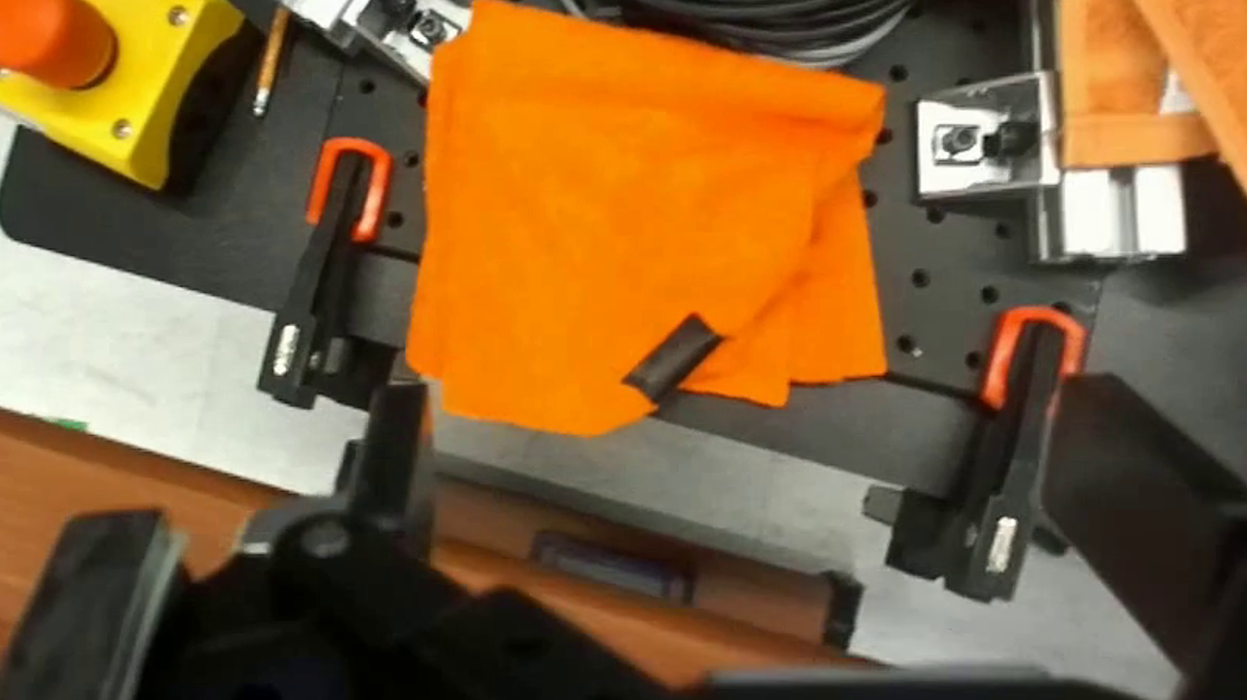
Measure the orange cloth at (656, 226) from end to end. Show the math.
Actual span ≈ 16.8 cm
Opposite edges: (428, 208), (869, 244)
Span in pixels = √((869 - 428)² + (244 - 208)²) = 442 px
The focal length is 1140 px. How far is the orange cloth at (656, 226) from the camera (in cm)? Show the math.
Distance from the camera = focal length × actual span / span in pixels = 1140 × 16.8 / 442 = 43.3 cm
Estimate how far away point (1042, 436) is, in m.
0.403
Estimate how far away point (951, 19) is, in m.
0.437
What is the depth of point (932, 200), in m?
0.423
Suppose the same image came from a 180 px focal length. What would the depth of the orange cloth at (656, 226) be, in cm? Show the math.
Distance from the camera = focal length × actual span / span in pixels = 180 × 16.8 / 442 = 6.8 cm
